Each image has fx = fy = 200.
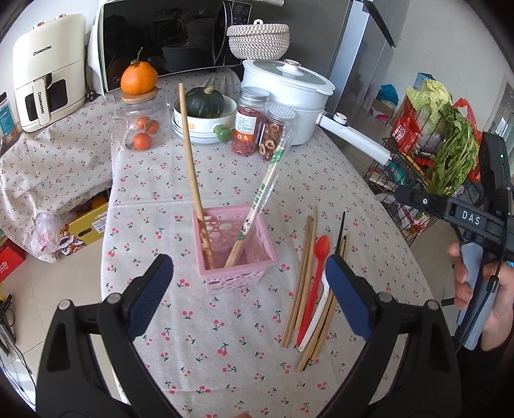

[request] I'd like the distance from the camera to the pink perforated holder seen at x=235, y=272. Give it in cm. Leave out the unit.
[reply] 18.2
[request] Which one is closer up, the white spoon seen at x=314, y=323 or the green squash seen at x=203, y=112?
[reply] white spoon
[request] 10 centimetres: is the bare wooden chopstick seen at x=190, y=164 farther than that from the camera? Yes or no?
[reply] Yes
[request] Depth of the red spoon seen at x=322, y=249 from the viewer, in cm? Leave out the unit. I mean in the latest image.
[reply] 31.0
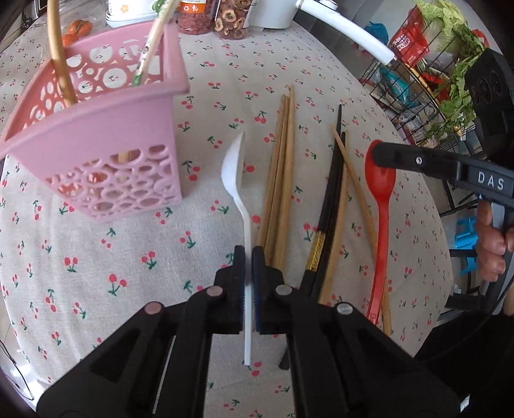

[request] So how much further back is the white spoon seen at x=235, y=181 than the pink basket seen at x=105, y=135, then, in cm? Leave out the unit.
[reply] 7.6
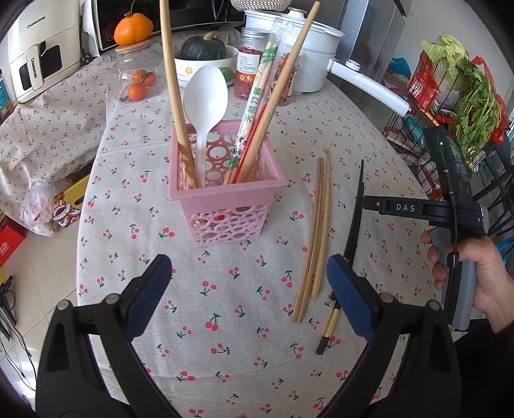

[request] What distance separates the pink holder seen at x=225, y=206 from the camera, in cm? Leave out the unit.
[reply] 14.1
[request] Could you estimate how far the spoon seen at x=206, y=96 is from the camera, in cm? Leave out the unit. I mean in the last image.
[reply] 13.8
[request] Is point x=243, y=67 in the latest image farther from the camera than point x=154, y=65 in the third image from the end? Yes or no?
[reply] No
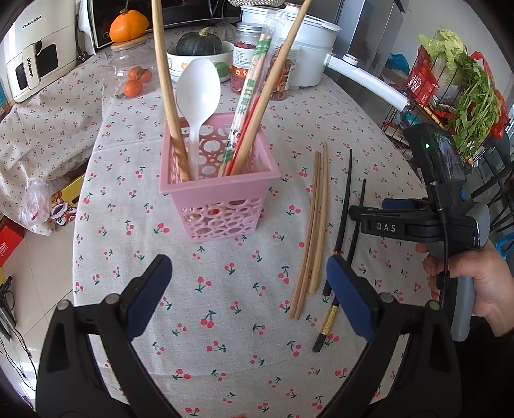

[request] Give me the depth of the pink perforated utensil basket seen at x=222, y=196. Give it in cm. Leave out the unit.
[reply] 13.5
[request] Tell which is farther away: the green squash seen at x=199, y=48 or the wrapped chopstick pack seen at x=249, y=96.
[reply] green squash
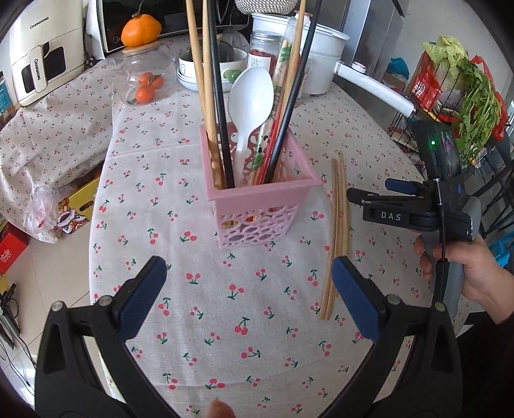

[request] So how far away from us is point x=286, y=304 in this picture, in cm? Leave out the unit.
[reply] 17.1
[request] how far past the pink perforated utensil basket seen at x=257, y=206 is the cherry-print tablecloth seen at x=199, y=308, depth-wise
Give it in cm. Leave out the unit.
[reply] 2.2
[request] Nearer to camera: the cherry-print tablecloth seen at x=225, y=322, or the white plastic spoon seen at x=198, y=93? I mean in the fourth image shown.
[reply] white plastic spoon
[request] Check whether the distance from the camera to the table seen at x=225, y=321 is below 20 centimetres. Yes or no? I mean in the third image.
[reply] Yes
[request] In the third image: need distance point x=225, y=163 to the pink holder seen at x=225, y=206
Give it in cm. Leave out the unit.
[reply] 7.1
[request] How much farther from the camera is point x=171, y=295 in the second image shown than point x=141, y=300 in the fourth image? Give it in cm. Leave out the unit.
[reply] 4.0
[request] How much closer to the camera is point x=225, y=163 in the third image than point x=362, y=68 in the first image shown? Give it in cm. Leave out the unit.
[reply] 34.1
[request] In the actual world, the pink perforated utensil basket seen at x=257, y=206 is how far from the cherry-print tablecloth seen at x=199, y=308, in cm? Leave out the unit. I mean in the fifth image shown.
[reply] 11.2
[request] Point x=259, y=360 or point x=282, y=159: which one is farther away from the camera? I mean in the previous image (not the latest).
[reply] point x=282, y=159
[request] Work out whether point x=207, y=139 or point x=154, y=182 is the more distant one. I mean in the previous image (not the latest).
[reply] point x=154, y=182
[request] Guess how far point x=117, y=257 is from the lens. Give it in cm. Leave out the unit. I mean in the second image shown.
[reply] 10.9
